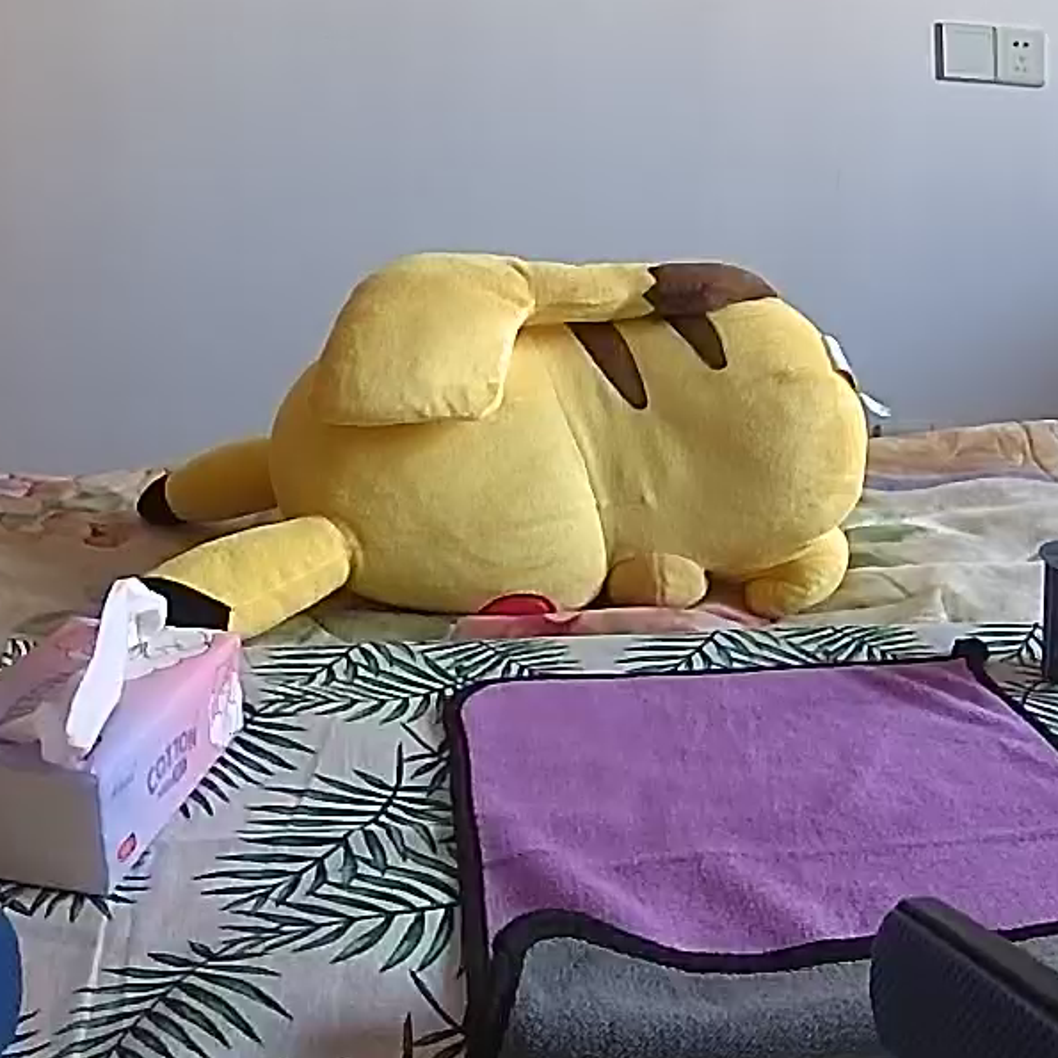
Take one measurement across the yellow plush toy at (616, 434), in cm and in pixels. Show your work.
Real size: about 45.4 cm
Edge pixels: (217, 448), (864, 426)
Apparent size = sqrt((864 - 217)^2 + (448 - 426)^2) = 647 px
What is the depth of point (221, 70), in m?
1.681
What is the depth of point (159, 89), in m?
1.687
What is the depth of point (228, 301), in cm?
179.4
